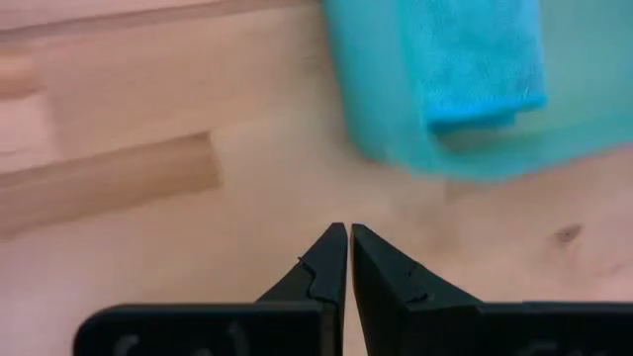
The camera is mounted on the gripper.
<question>Who's closer to the camera, the spot at pixel (562, 318) or the spot at pixel (386, 106)?</question>
<answer>The spot at pixel (562, 318)</answer>
<question>Compute the norm of the vector from the spot at pixel (394, 329) to the spot at pixel (176, 17). Roughly is fine.</question>
<answer>Approx. 128 mm</answer>
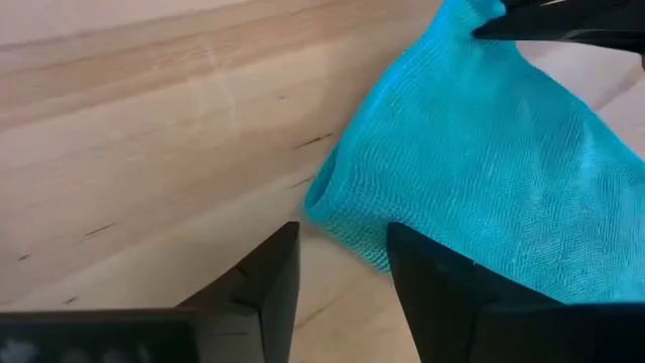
<question>Who's closer to the camera, the spot at pixel (504, 266) or the spot at pixel (124, 220)?</question>
<answer>The spot at pixel (124, 220)</answer>
<question>Compute the norm of the vector from the spot at pixel (25, 84) to the spot at pixel (547, 251). Roughly is fine.</question>
<answer>Approx. 200 mm</answer>
